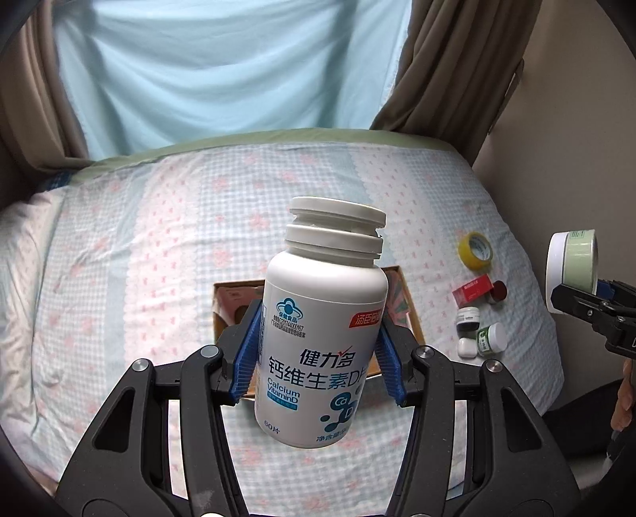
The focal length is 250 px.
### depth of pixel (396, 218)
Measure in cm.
58.3

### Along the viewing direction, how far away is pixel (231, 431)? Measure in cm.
30.7

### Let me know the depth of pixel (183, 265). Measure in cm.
45.2

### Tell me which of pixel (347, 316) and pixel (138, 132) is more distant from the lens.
pixel (138, 132)

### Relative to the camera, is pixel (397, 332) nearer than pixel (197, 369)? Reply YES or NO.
NO

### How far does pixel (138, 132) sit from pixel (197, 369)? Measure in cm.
107.5

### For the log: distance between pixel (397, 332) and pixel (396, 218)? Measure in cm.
52.6

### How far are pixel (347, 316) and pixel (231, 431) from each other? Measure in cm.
40.4

